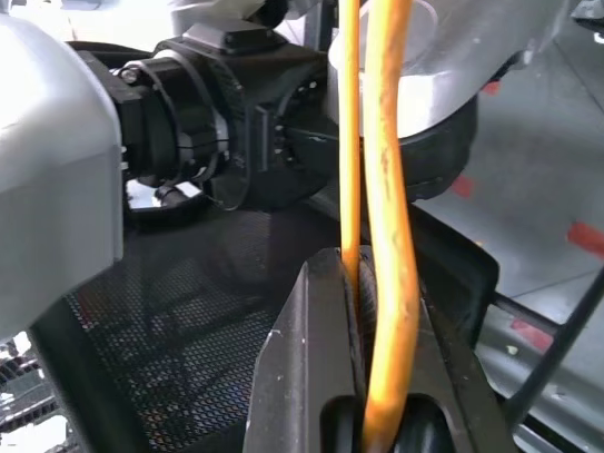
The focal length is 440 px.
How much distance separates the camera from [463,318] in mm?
491

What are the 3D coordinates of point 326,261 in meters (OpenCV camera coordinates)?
(0.005, 0.007, 0.086)

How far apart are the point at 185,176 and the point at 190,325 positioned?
0.755 ft

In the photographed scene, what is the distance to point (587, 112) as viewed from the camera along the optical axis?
67.8 cm

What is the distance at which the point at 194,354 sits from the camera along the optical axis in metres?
0.374

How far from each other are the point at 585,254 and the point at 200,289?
25.71 inches

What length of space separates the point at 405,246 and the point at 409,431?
0.094ft

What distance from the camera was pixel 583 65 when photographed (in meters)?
0.662

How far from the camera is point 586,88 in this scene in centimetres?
66.9

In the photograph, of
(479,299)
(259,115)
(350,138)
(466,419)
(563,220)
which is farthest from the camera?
(563,220)

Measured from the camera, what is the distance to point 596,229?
71.4 centimetres

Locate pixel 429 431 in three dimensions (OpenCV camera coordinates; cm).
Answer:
(1.8, 2.9, 6.2)

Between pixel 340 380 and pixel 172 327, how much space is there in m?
0.360

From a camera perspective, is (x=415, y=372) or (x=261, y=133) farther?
(x=261, y=133)

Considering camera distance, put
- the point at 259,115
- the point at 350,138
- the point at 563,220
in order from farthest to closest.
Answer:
the point at 563,220 → the point at 259,115 → the point at 350,138

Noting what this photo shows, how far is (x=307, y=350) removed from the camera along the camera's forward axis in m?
0.067

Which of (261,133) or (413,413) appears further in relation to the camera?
(261,133)

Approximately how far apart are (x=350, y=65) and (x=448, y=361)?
55 millimetres

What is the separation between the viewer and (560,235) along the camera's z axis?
0.755 meters

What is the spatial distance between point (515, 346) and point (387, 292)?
0.878 m

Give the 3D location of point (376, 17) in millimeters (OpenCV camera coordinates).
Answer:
(10, -29, 61)

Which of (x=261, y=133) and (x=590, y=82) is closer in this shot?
(x=261, y=133)

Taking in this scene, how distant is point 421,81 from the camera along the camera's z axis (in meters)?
0.209
